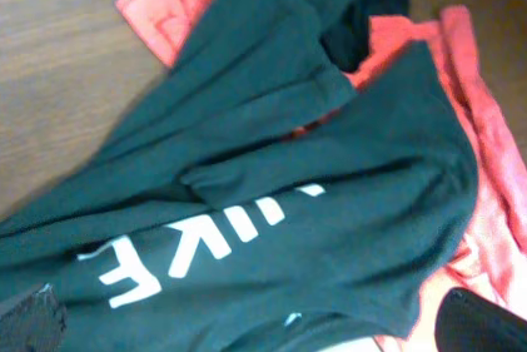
Q1. Given the gripper's current pointing direction, how far ahead of the fingertips is the black garment seen at (192, 313) in m?
A1. 0.207 m

Q2. End effector frame, image vertical: up or down toward the black garment seen at (192, 313)?
A2. Down

Q3. Test item: indicate whether the black garment seen at (192, 313) is located left or right of the gripper.
A3. Left

